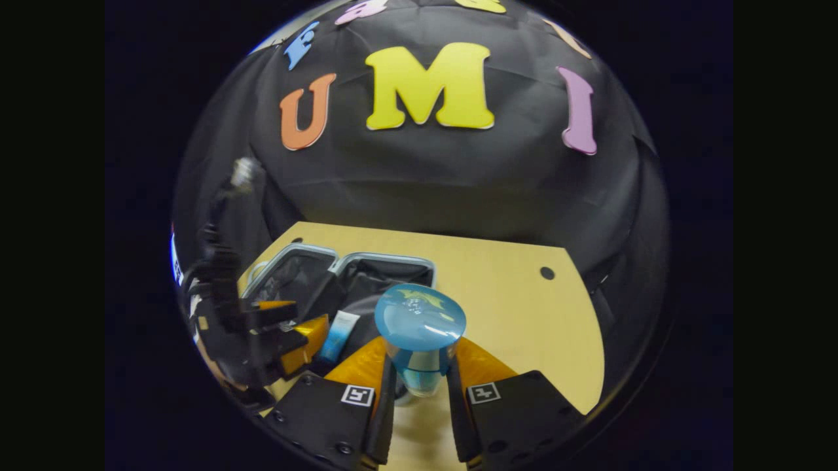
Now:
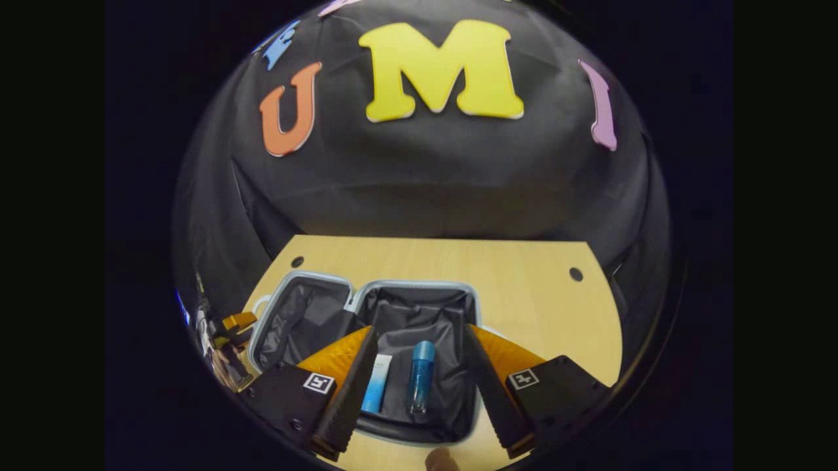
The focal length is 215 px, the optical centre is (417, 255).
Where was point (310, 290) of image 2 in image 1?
[304, 259]
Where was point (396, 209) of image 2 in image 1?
[384, 203]
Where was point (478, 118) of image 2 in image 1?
[454, 128]
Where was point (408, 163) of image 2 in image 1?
[397, 164]
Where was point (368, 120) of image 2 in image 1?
[367, 128]
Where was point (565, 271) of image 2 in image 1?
[535, 269]
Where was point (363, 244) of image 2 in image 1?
[353, 231]
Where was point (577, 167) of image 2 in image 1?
[550, 172]
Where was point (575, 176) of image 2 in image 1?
[548, 181]
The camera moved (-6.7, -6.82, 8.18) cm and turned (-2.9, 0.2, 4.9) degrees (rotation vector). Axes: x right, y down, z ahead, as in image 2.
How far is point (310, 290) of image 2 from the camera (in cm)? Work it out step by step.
In image 1: (304, 259)
Lens distortion: too large to triangulate
Depth: about 42.6 cm
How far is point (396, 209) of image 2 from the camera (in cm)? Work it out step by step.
In image 1: (384, 203)
Lens distortion: too large to triangulate
Depth: about 57.0 cm
